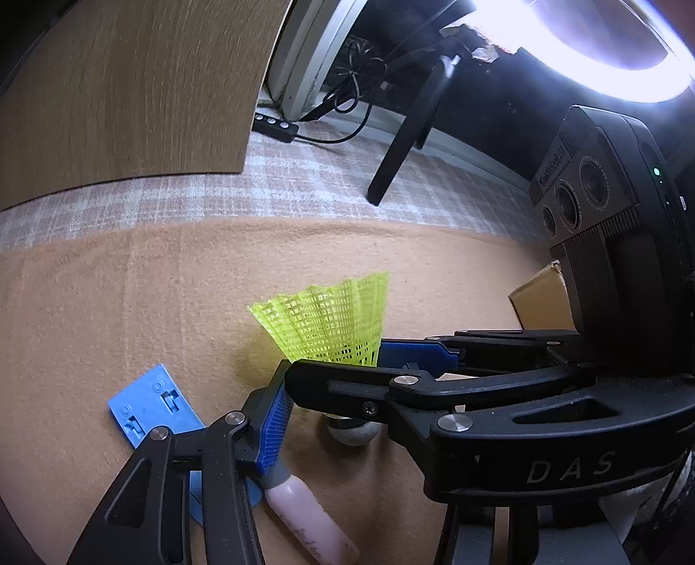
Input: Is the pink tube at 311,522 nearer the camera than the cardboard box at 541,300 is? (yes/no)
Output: Yes.
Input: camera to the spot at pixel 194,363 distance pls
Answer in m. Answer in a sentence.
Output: The spot at pixel 194,363 lies at roughly 0.112 meters from the camera.
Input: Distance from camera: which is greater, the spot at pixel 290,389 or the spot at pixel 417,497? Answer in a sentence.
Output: Of the spot at pixel 290,389 and the spot at pixel 417,497, the one with the larger depth is the spot at pixel 417,497.
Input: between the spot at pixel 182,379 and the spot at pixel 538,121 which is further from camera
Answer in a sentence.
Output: In terms of distance to the camera, between the spot at pixel 182,379 and the spot at pixel 538,121 the larger belongs to the spot at pixel 538,121.
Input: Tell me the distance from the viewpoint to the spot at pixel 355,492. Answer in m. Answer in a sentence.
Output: The range from the camera to the spot at pixel 355,492 is 0.114 meters.
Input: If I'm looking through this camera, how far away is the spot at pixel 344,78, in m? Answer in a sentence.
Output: The spot at pixel 344,78 has a depth from the camera of 0.198 meters.
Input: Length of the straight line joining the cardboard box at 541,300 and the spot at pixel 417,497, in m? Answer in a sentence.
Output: The distance of the cardboard box at 541,300 from the spot at pixel 417,497 is about 0.211 meters.
